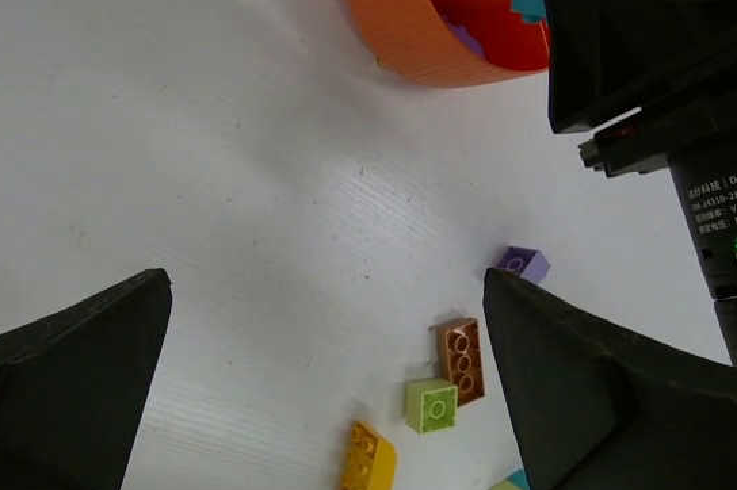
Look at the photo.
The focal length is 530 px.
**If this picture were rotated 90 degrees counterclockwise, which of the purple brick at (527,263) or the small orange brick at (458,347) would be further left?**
The purple brick.

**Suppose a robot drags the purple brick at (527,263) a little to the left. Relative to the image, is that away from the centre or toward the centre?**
Toward the centre.

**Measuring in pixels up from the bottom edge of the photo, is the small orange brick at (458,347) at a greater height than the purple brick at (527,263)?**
No.

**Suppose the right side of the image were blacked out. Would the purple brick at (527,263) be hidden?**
Yes.

